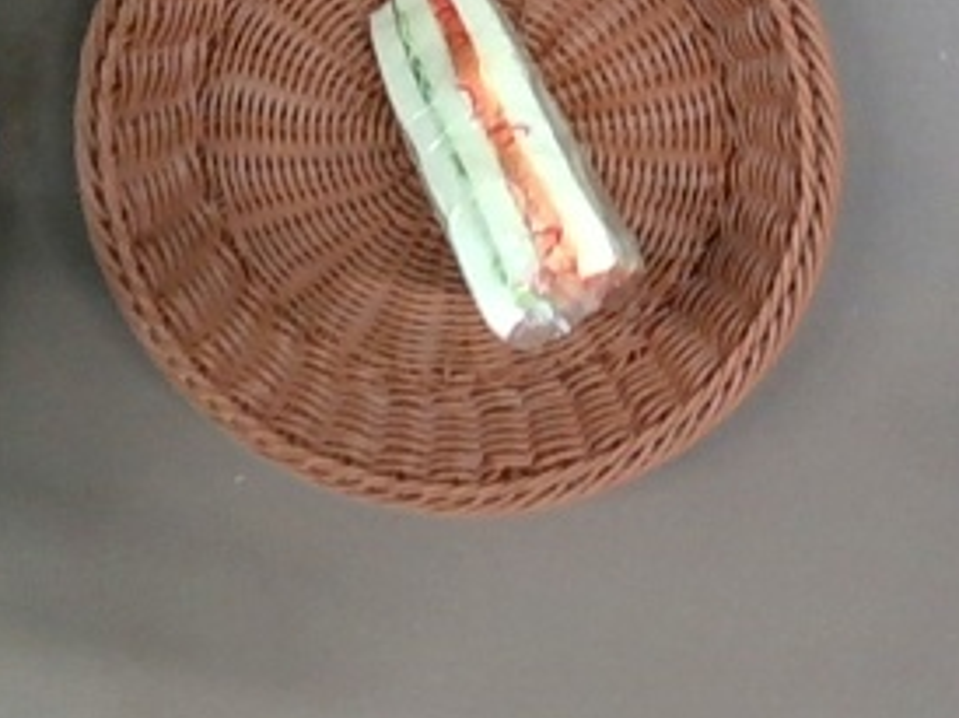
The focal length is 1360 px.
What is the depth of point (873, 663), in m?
0.629
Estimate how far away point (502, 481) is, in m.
0.557
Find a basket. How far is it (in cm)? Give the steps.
Location: (236, 320)
Opposite edges: (75, 138), (841, 138)
Apparent size = 841 − 75 = 766 px
Real size ≈ 29.2 cm
Depth = focal length × real size / apparent size = 1360 × 29.2 / 766 = 51.8 cm
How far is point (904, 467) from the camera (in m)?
0.603
